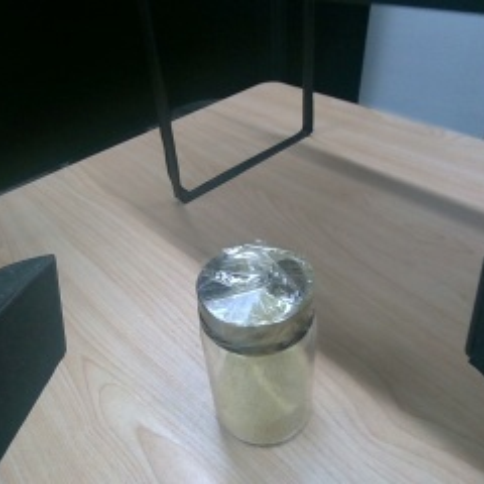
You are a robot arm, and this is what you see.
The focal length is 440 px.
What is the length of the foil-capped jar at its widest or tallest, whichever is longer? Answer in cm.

13.6

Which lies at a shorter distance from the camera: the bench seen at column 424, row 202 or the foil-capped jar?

foil-capped jar

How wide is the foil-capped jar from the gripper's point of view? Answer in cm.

6.4

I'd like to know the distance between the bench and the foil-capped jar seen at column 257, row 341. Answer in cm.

34.0

